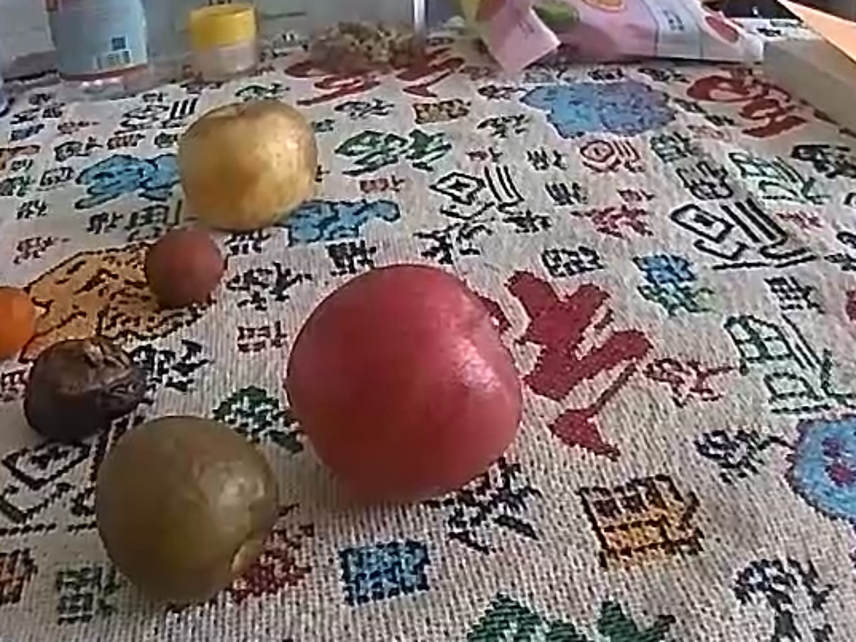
Which side of the green-brown round fruit @ (187, 508) is the inner side, facing the red apple, in the image, right or left?
right
Sweeping the green-brown round fruit @ (187, 508) closer to the red apple: fingers go on which side of the green-brown round fruit @ (187, 508), right or left, in the camera view?
left
